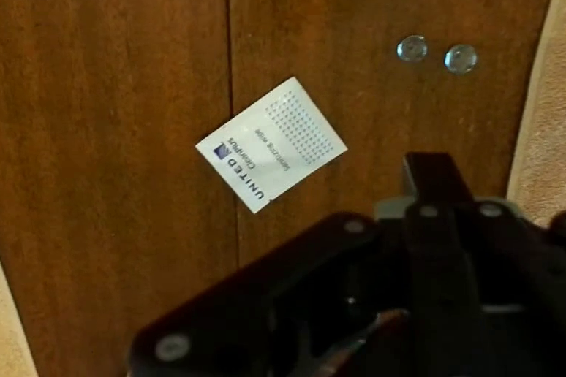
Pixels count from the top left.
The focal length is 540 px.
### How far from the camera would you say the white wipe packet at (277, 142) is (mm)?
357 millimeters

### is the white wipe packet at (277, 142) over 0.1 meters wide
No

